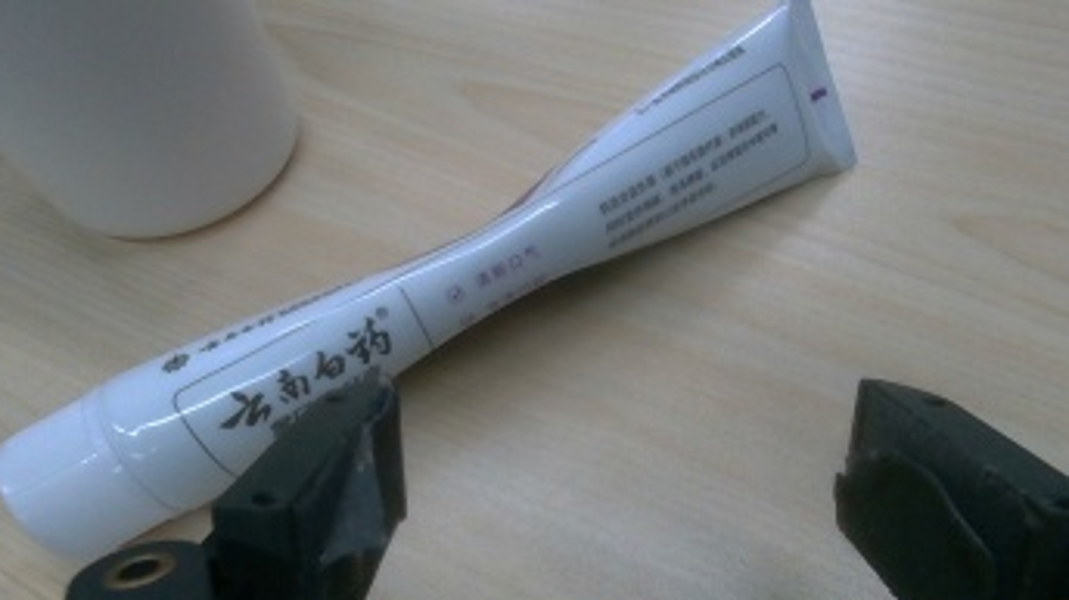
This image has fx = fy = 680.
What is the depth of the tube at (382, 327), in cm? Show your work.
Real span ≈ 19.3 cm
Opposite edges: (27, 527), (827, 79)
Span in the image = √((827 − 27)² + (527 − 79)²) = 917 px
Distance = focal length × real span ÷ span in the image = 680 × 19.3 ÷ 917 = 14.3 cm
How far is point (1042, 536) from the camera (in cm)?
6.1
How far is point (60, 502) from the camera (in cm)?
11.7
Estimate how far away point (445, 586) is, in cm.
12.8
